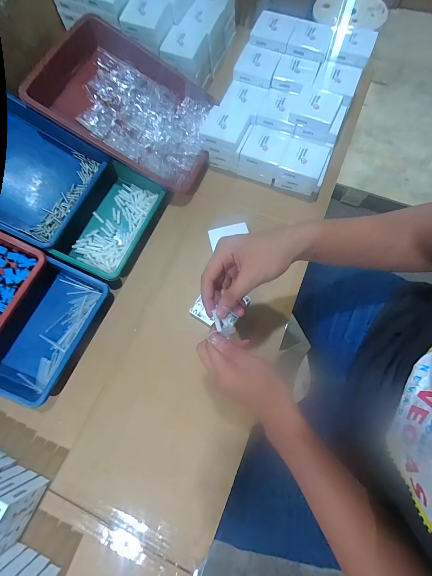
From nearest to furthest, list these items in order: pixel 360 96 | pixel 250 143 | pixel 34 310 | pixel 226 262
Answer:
pixel 226 262
pixel 34 310
pixel 250 143
pixel 360 96

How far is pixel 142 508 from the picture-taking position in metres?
0.402

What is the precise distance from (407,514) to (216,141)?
25.54 inches

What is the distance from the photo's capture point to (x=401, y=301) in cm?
41.5

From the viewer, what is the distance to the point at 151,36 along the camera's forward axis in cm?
54.5

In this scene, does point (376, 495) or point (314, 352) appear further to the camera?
point (314, 352)

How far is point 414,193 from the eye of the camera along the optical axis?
1300 millimetres

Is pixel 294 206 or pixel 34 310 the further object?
pixel 294 206

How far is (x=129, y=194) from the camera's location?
1.838ft

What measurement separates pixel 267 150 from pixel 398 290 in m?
0.371

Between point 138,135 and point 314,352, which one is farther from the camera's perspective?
point 138,135

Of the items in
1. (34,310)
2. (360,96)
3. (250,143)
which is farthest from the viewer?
(360,96)

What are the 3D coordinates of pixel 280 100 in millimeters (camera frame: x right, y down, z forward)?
(139, -403, 545)

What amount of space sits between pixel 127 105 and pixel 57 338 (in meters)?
0.506

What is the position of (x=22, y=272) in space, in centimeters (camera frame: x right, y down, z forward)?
(-35.4, -2.8, 46.6)

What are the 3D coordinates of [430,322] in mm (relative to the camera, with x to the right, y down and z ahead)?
(304, 49, 361)

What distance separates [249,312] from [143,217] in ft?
1.001

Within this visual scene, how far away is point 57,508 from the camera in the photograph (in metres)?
0.409

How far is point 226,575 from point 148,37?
1.682 metres

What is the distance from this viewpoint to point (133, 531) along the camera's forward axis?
0.396 meters

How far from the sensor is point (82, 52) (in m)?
0.503

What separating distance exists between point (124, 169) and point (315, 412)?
59.5 centimetres

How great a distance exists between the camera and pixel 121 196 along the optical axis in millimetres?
556
